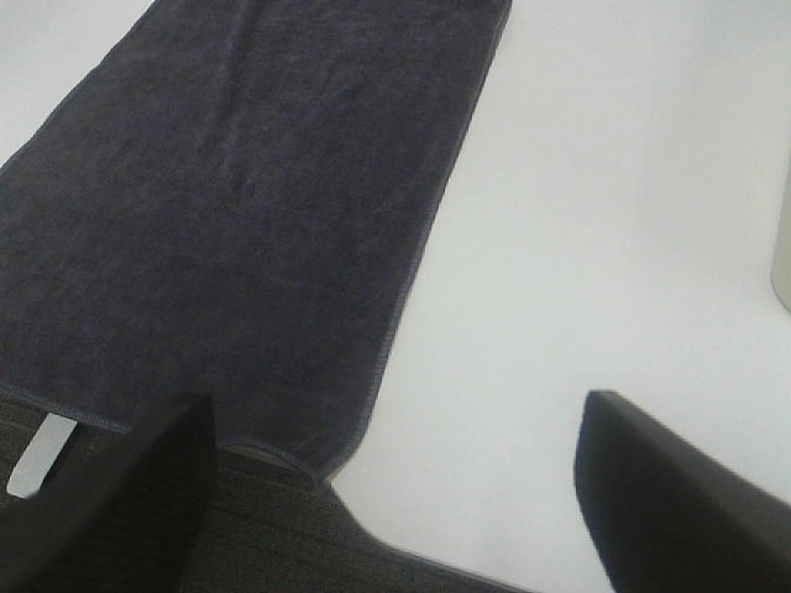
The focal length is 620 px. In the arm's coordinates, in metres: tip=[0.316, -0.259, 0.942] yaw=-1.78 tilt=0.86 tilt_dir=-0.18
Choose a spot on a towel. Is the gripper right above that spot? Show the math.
Towel: at (235, 210)
Going straight down, the gripper lands at: (402, 541)
Error right in the image ≈ -0.110 m
Error up in the image ≈ 0.207 m
Image right, in the arm's axes = (cos(yaw), sin(yaw)) = (cos(-1.78), sin(-1.78)) = (-0.208, -0.978)
Image up, in the arm's axes = (-sin(yaw), cos(yaw)) = (0.978, -0.208)
Move = error right × image right + error up × image up = -0.110 × (-0.208, -0.978) + 0.207 × (0.978, -0.208) = (0.225, 0.065) m
New position = tip + move = (0.316, -0.259) + (0.225, 0.065) = (0.541, -0.194) m
Distance to move = √(0.225² + 0.065²) = 0.234 m
Lined up (within 0.02 m)? 0.234 ≥ 0.02, so no
